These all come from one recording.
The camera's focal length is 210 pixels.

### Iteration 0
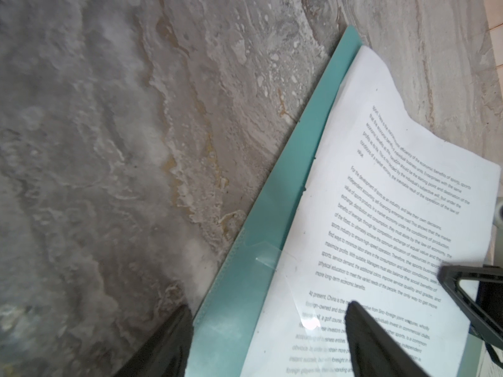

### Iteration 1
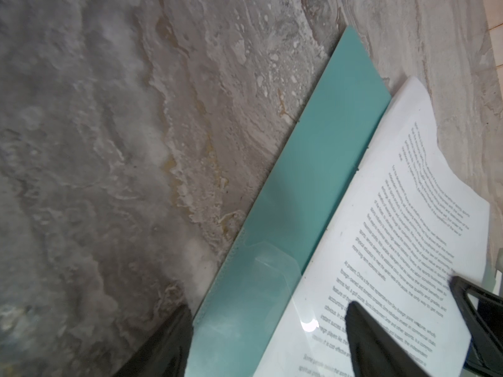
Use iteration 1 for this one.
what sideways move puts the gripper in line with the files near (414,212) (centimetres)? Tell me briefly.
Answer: Close to 13.8 cm right.
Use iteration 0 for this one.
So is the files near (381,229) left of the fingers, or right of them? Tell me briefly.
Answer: Right, I think.
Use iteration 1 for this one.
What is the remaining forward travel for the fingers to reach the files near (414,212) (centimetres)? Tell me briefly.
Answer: About 10.6 cm, forward only.
